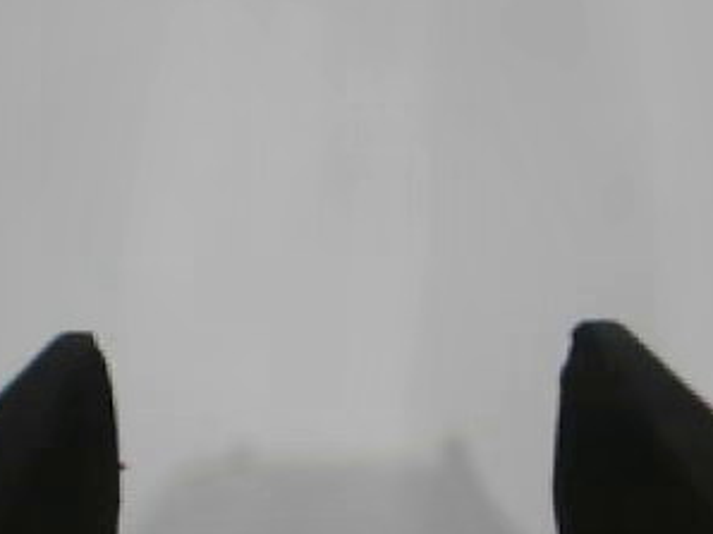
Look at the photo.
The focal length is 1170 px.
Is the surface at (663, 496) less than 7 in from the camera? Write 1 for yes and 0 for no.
1

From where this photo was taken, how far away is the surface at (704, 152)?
I'd estimate 330 mm.

